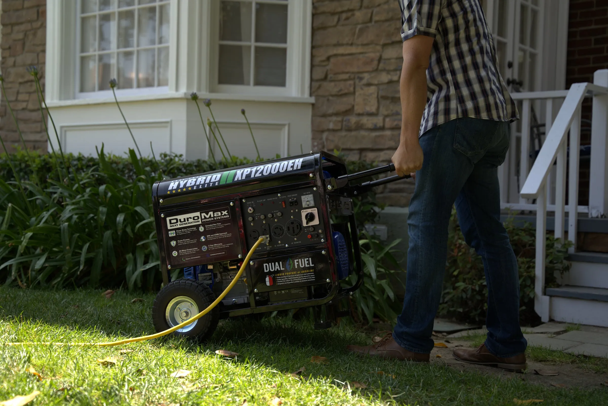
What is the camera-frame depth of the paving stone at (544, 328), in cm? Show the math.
Edges: (521, 327), (567, 327)
True size across the view ≈ 28.3 cm
Size in pixels = 567 - 521 = 46 px
Focal length ≈ 600 px
Depth = focal length × true size / size in pixels = 600 × 28.3 / 46 = 369.1 cm
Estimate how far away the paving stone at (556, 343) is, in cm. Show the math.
Edges: (524, 335), (579, 344)
True size across the view ≈ 30.8 cm
Size in pixels = √((579 - 524)² + (344 - 335)²) = 56 px
Depth = focal length × true size / size in pixels = 600 × 30.8 / 56 = 330.0 cm
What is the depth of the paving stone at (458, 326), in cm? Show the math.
Edges: (433, 323), (478, 328)
True size across the view ≈ 29.3 cm
Size in pixels = √((478 - 433)² + (328 - 323)²) = 45 px
Depth = focal length × true size / size in pixels = 600 × 29.3 / 45 = 390.7 cm
